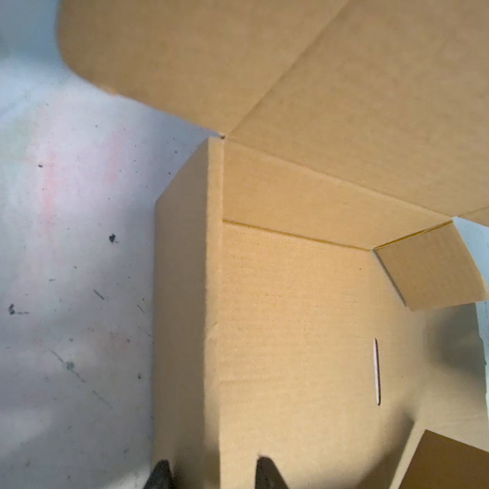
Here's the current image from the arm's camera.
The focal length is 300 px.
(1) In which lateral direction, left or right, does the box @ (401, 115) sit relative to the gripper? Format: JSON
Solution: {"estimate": "right"}
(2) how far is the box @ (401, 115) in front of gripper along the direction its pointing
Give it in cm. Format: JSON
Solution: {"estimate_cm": 1.6}
